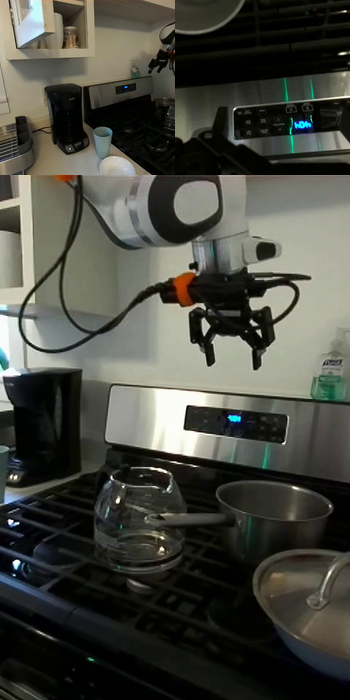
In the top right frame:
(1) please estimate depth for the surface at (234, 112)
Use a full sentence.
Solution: Looking through the camera, the surface at (234, 112) is about 407 millimetres away.
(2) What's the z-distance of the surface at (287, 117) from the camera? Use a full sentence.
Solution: Seen from the camera, the surface at (287, 117) lies at a depth of 400 millimetres.
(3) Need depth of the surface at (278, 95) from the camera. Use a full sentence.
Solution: The distance between the camera and the surface at (278, 95) comes out to 428 millimetres.
